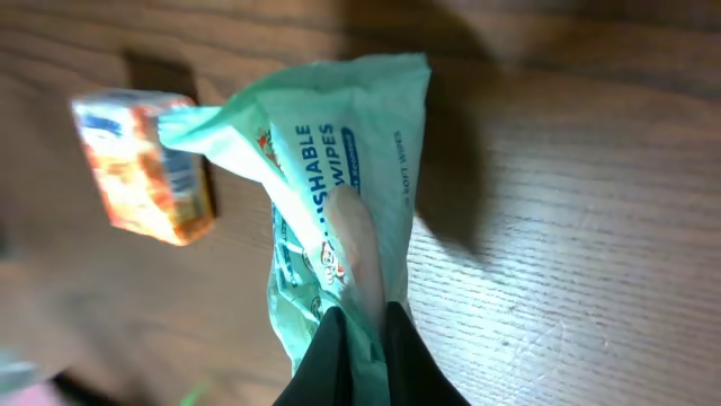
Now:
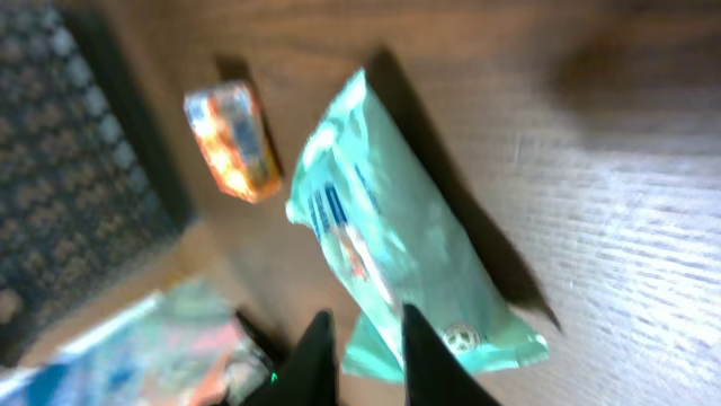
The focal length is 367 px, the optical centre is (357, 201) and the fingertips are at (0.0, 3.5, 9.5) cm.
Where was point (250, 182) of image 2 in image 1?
[175, 221]
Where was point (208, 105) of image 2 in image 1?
[133, 117]
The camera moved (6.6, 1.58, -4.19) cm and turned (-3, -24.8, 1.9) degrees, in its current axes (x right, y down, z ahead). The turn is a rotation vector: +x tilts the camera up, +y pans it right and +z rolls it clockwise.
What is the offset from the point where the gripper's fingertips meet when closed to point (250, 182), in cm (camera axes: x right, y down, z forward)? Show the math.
Same point in image 1: (175, 221)
Lens distortion: small
Without the rotation = (175, 221) rotated by (3, 24.8, -1.9) degrees = (347, 203)
Shift in x = 347 - 250 = 97 px
Pixels from centre = 347 - 357 = -10 px
Depth = (focal length × move right - pixels from centre × move ahead) / shift = (367 × 6.6 - (-10) × (-4.19)) / 97 = (2422.2 - 41.9) / 97 = 2380.3 / 97 = 24.5 cm
Right of the camera = (x - centre x) × depth / focal length = (250 - 357) × 24.5 / 367 = -7.1 cm
Down from the camera = (y - centre y) × depth / focal length = (182 - 201) × 24.5 / 367 = -1.3 cm
From the fingertips = (right, down, depth) - fingertips = (-7.1, -1.3, 24.5) - (0.0, 3.5, 9.5) = (-7.1, -4.8, 15.0) cm
Would the fingertips close on that exact spot? no
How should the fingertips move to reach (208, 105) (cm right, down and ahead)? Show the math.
Same point in image 1: (133, 117)
Lens distortion: small
Without the rotation = (133, 117) rotated by (3, 24.8, -1.9) degrees = (311, 114)
Shift in x = 311 - 208 = 103 px
Pixels from centre = 311 - 357 = -46 px
Depth = (focal length × move right - pixels from centre × move ahead) / shift = (367 × 6.6 - (-46) × (-4.19)) / 103 = (2422.2 - 192.74) / 103 = 2229.46 / 103 = 21.6 cm
Right of the camera = (x - centre x) × depth / focal length = (208 - 357) × 21.6 / 367 = -8.8 cm
Down from the camera = (y - centre y) × depth / focal length = (105 - 201) × 21.6 / 367 = -5.7 cm
From the fingertips = (right, down, depth) - fingertips = (-8.8, -5.7, 21.6) - (0.0, 3.5, 9.5) = (-8.8, -9.2, 12.1) cm
Would the fingertips close on that exact spot? no
